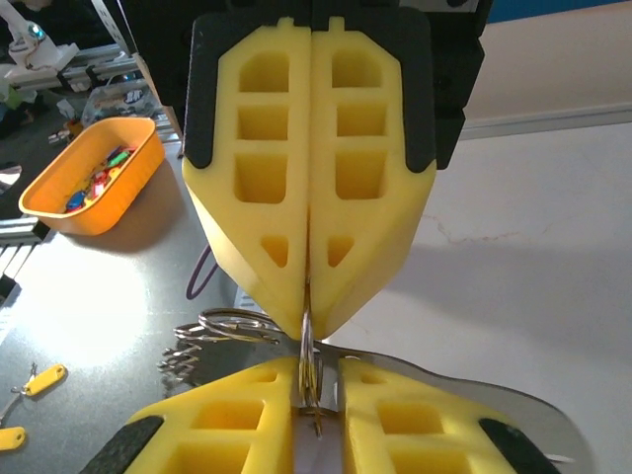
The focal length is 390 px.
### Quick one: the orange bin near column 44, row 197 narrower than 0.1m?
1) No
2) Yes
1) No

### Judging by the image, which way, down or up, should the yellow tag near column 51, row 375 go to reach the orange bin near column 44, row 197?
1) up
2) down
1) up

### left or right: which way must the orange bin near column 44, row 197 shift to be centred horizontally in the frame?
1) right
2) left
1) right

